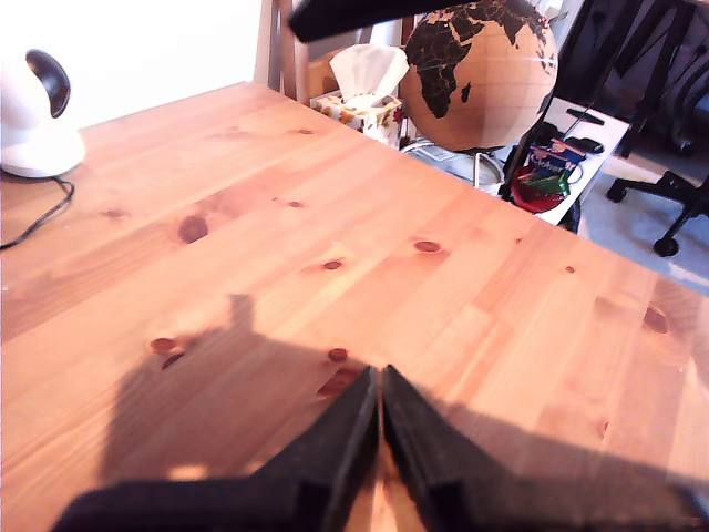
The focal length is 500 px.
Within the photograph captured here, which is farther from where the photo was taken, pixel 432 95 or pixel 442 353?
pixel 432 95

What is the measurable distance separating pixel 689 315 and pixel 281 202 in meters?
0.443

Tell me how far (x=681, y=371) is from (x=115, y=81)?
26.85 inches

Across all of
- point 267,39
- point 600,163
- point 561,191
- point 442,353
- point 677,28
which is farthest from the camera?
point 677,28

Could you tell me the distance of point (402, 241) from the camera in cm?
52.8

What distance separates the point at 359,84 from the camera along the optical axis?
0.835m

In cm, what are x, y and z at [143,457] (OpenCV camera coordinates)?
(-13.6, 11.1, 30.8)

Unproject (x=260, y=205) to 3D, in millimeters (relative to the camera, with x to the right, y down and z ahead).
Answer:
(-112, -75, 531)

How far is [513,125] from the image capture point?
2.674 ft

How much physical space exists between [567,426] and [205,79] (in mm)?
639

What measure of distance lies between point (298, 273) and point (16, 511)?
0.861 feet

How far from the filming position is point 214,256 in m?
0.455

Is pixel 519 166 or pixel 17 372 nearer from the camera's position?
pixel 17 372

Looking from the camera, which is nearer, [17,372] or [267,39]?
[17,372]

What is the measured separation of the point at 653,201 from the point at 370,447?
9.467ft

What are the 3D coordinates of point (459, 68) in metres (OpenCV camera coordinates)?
(0.139, -0.314, 0.759)

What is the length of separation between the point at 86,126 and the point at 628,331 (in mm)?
632

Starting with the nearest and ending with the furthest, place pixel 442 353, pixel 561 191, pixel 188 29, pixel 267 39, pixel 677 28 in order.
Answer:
pixel 442 353 → pixel 188 29 → pixel 267 39 → pixel 561 191 → pixel 677 28

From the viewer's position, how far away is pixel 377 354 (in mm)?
403

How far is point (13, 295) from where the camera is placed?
0.383 m

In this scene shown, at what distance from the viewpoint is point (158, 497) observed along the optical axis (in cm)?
5.6

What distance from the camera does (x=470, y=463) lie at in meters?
0.083

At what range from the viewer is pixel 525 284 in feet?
1.672
